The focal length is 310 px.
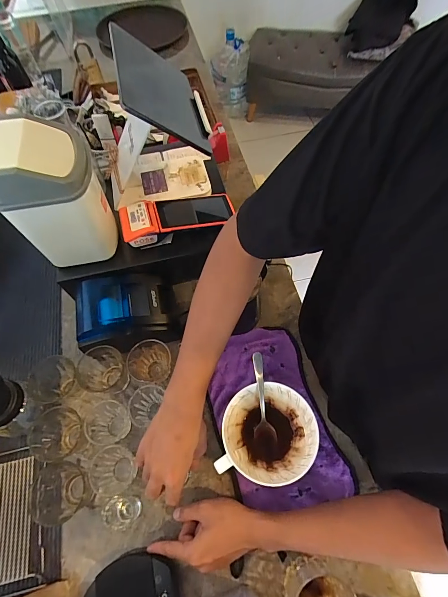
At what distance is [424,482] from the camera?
0.321 metres

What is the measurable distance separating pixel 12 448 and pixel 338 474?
55.4 cm

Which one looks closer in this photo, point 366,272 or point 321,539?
point 366,272

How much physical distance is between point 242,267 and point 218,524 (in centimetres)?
34.4

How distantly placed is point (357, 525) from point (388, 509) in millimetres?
41

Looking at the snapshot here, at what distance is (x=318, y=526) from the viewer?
0.389 m

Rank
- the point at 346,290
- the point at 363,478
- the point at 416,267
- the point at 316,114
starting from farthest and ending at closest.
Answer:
the point at 316,114 → the point at 363,478 → the point at 346,290 → the point at 416,267

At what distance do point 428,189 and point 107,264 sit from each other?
0.522 meters

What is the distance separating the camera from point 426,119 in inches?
8.31

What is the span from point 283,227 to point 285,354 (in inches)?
12.87

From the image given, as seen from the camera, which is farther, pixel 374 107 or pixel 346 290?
pixel 346 290

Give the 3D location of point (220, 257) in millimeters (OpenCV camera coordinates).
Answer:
(-4, -50, 386)

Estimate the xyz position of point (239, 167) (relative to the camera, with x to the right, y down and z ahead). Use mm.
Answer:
(43, -357, 857)

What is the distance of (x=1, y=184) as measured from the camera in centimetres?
40.8

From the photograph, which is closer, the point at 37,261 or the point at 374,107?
the point at 374,107

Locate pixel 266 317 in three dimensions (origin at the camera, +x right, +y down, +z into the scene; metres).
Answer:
(0.088, 0.039, 0.644)

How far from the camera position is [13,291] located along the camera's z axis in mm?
678

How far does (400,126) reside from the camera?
0.223 meters

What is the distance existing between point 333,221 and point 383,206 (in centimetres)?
6.1

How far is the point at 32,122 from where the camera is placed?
44.8 centimetres

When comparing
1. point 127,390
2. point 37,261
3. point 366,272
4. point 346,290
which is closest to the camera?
point 366,272

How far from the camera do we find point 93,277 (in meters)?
0.588

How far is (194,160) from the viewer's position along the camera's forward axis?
692 mm
